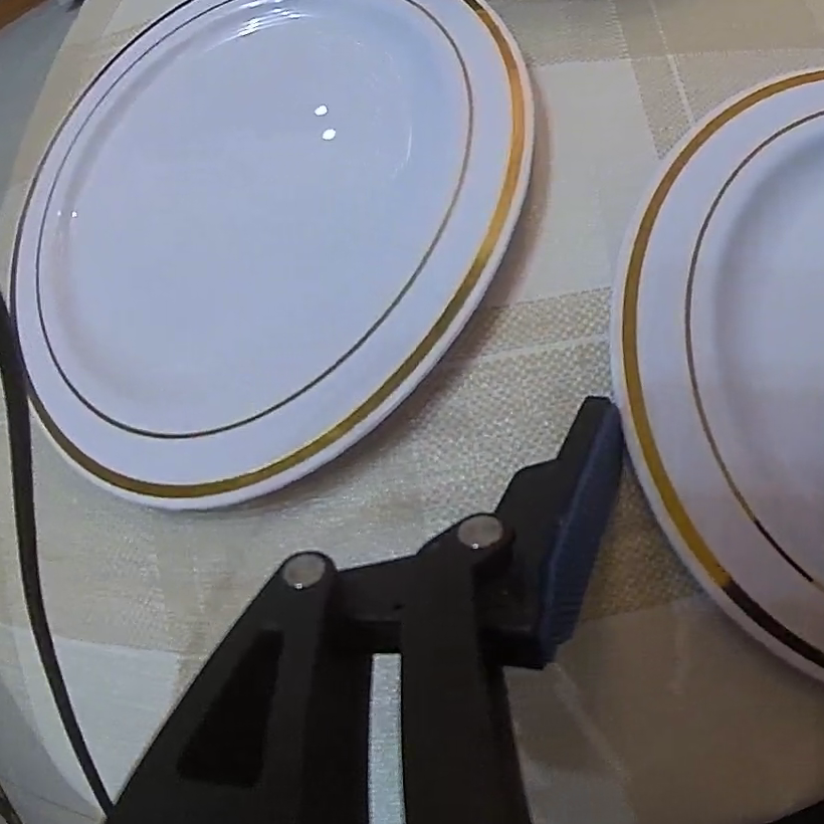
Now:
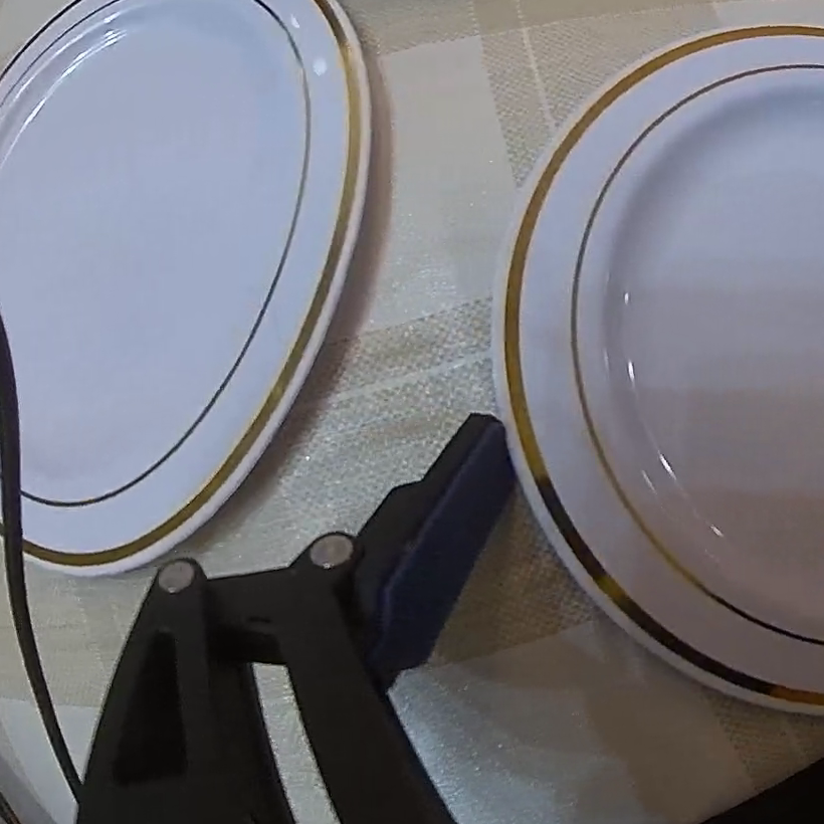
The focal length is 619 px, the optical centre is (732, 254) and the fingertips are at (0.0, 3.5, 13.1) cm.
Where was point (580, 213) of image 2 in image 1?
[695, 218]
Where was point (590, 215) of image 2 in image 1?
[704, 221]
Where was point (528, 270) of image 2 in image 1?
[646, 266]
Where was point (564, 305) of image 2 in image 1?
[679, 300]
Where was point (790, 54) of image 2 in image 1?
out of view
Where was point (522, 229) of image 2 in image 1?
[641, 228]
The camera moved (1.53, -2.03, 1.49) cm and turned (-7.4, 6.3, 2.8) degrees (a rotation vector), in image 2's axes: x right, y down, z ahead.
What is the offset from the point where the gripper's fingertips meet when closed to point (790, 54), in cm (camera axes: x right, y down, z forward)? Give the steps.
In image 1: out of view, so can't triangulate
Depth by eye ~ 17.0 cm
Right of the camera ~ 1.7 cm
Down from the camera ~ -5.7 cm
From the fingertips = (right, down, depth) - fingertips = (1.7, -5.7, 17.0) - (0.0, 3.5, 13.1) = (1.7, -9.2, 3.9) cm
Between the fingers? no
